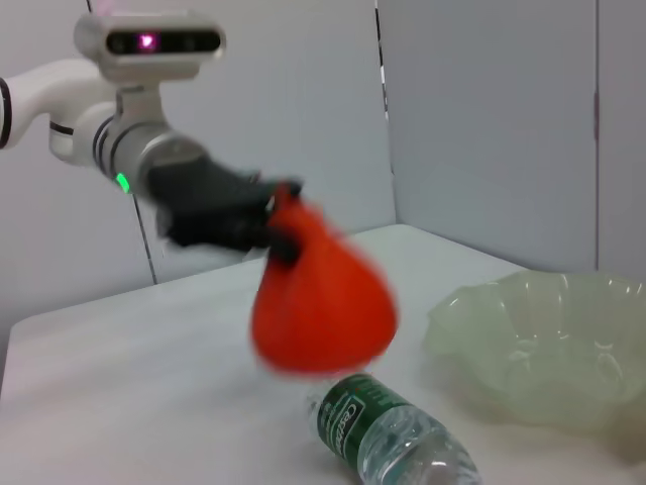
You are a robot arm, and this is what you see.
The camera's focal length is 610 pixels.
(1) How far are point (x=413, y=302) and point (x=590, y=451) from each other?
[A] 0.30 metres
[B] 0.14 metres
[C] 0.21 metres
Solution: [A]
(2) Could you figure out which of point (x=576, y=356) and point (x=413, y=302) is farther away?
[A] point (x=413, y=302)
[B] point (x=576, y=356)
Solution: [A]
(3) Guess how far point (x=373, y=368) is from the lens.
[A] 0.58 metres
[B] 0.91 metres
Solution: [A]
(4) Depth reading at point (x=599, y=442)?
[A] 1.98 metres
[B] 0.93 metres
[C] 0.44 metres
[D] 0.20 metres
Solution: [C]
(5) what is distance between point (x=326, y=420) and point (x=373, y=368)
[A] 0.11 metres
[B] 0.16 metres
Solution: [B]
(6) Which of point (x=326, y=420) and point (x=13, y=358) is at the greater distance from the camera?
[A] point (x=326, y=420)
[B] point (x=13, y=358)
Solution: [B]
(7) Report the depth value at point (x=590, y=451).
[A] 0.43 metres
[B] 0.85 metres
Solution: [A]
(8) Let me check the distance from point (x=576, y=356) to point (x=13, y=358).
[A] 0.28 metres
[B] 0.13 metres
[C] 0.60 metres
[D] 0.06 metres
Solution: [C]
